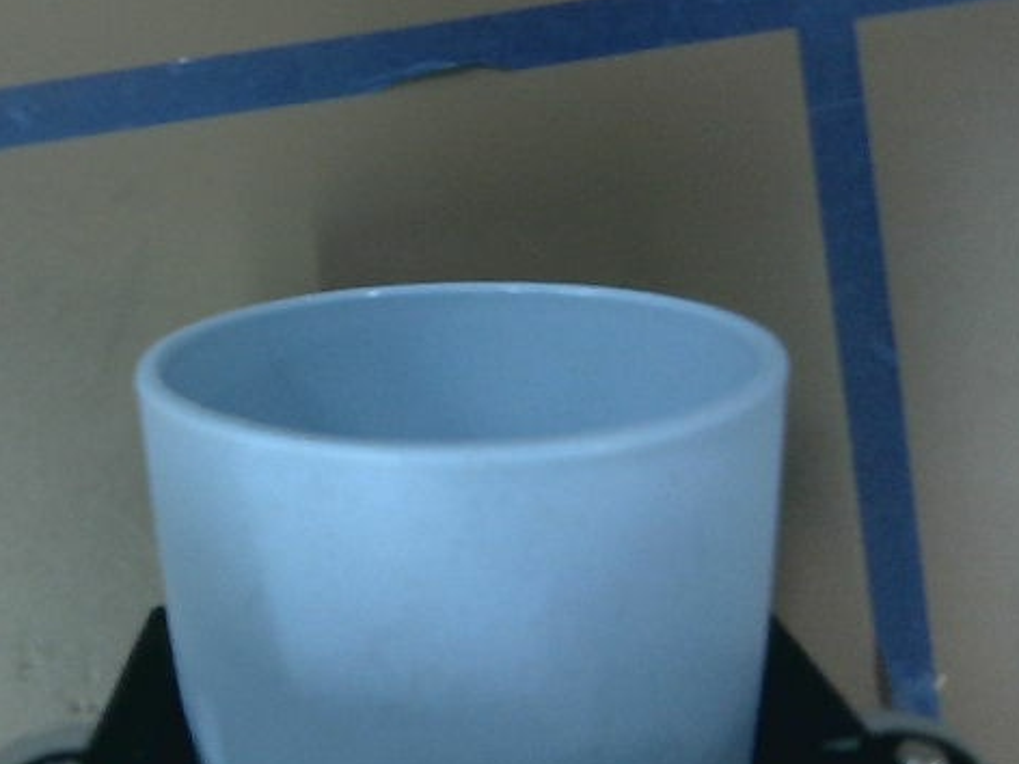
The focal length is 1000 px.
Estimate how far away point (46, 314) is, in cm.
16.9
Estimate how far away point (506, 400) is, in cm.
17.0
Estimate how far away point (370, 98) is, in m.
0.167
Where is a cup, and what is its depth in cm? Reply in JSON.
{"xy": [467, 514], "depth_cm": 10.8}
